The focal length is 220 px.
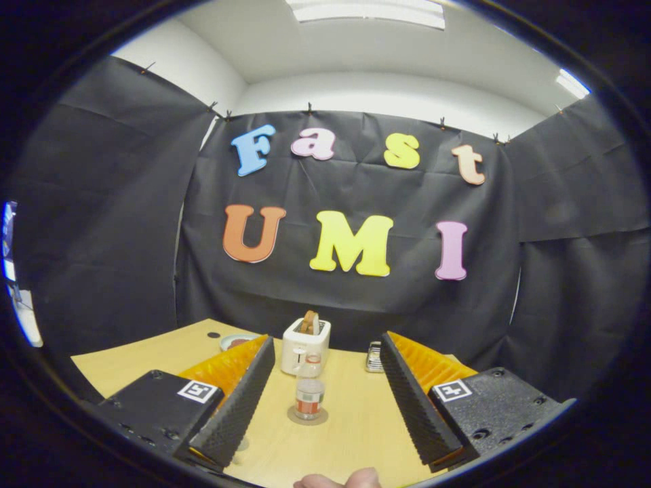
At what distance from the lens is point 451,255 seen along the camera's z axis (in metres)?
0.872

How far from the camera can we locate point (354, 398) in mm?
419

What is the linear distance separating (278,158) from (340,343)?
3.664 ft

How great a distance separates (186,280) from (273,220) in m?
0.633

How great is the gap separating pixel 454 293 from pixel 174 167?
5.522ft

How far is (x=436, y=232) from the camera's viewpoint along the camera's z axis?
0.917 m

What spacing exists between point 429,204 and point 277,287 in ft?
2.747

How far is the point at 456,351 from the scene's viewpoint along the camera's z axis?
789 millimetres

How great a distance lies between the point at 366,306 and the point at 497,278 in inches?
26.06

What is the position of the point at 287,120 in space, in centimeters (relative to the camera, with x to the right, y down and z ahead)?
(-24.4, -92.6, 122.2)

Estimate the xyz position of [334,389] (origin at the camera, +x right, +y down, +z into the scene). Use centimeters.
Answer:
(2.3, 43.2, 46.0)

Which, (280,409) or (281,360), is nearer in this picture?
(280,409)

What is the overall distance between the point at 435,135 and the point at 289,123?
89.9 cm

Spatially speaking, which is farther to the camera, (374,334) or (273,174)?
(273,174)

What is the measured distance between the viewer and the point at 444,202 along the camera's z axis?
95.3 centimetres

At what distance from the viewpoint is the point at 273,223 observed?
1.035 meters

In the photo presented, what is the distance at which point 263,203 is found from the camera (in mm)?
1080

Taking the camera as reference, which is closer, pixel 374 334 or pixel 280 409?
pixel 280 409

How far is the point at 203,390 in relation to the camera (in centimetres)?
6.2

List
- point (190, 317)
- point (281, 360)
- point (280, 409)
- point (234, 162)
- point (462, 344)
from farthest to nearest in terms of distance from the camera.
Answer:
point (234, 162) > point (190, 317) > point (462, 344) > point (281, 360) > point (280, 409)

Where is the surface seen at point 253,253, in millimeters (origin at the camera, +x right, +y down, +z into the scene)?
(-336, 47, 1008)

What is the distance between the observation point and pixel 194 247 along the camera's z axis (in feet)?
3.435

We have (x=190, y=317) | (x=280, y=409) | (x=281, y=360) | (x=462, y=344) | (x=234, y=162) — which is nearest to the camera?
(x=280, y=409)
